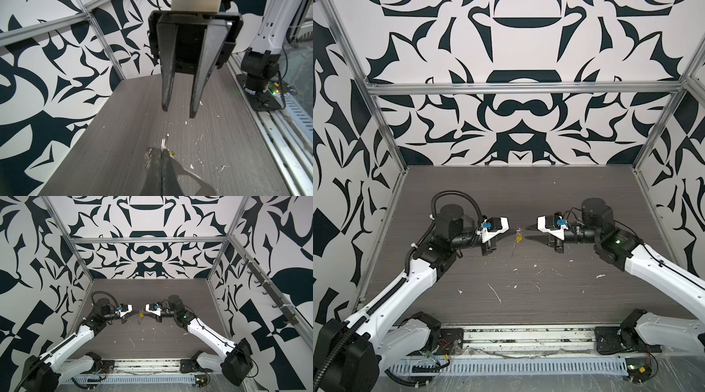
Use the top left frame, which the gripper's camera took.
- As seen by the hand camera, should the hand move up or down to line up on the strap seen at [186, 173]? Return JSON.
- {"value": "down"}
- Relative to my gripper, is the strap seen at [186, 173] on the left or the right? Return JSON.
- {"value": "right"}
- Determine the axial distance between the fingertips and the strap seen at [186, 173]. (in mm) Return JSON.
- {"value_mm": 110}
